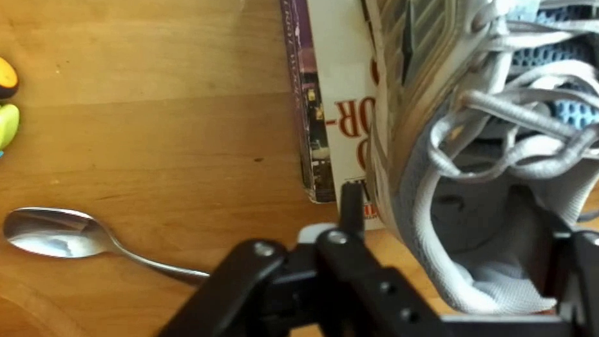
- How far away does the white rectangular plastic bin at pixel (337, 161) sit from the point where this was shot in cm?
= Not in the image.
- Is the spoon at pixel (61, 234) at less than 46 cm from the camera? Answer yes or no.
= Yes.
